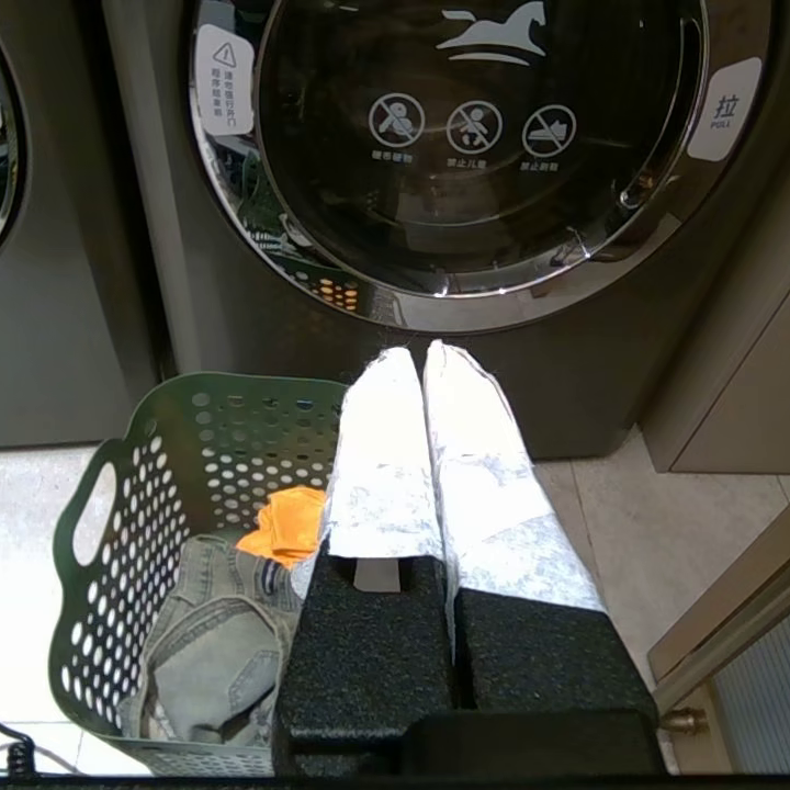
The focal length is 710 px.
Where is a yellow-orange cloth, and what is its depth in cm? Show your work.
Location: (288, 522)
Edges: (271, 560), (300, 485)
Span in the image = √((300 - 271)² + (560 - 485)²) = 80 px
Actual span ≈ 9.6 cm
Distance = focal length × actual span / span in the image = 710 × 9.6 / 80 = 85.2 cm
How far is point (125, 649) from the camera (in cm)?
73.1
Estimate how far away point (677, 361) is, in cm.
99.6
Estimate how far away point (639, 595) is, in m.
0.981
